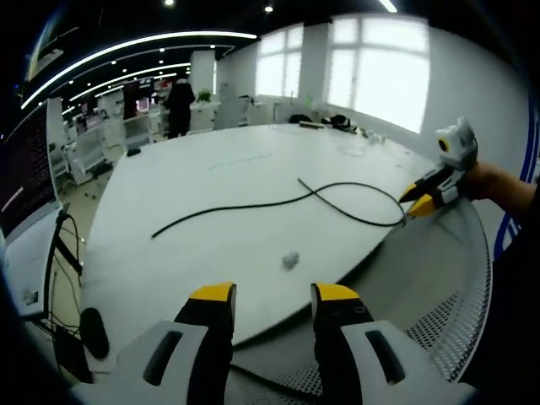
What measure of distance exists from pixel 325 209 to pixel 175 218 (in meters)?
0.394

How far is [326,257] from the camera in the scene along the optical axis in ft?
1.118

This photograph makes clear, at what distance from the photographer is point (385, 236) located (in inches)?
15.50

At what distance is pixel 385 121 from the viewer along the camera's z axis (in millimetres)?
1866

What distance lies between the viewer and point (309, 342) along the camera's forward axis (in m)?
0.204

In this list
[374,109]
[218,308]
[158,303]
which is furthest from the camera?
[374,109]

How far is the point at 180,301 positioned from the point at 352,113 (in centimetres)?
283.5

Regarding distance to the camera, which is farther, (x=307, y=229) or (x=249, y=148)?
(x=249, y=148)

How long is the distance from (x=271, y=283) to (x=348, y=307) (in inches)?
9.31

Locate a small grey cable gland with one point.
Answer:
[291,259]

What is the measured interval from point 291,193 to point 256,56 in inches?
183.55

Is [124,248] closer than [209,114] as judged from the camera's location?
Yes

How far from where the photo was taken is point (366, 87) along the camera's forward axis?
1.901 metres

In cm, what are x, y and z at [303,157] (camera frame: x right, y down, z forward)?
(13.8, -21.2, 78.4)

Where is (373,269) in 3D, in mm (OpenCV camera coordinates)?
(202, 132, 301)

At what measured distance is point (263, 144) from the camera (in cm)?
90.1

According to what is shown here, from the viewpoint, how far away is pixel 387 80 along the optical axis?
160.1 cm

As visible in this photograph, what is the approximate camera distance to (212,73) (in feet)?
13.996
